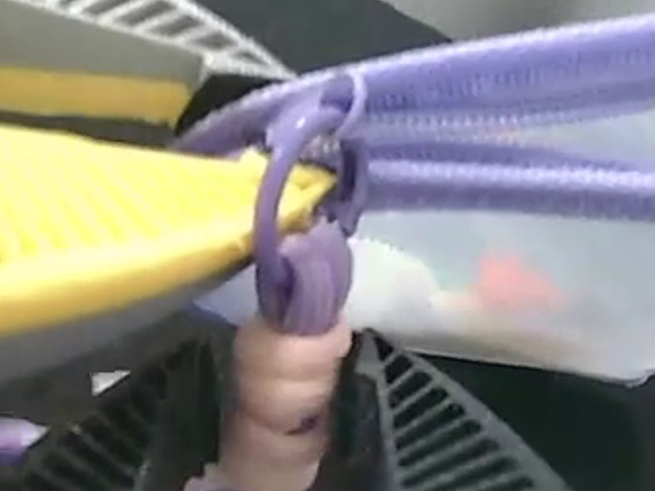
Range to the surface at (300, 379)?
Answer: About 122 mm from the camera.
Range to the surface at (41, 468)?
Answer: About 98 mm from the camera.
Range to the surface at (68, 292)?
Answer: About 91 mm from the camera.
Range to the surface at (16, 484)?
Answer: About 95 mm from the camera.
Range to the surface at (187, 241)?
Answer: About 105 mm from the camera.
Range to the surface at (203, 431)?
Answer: About 123 mm from the camera.
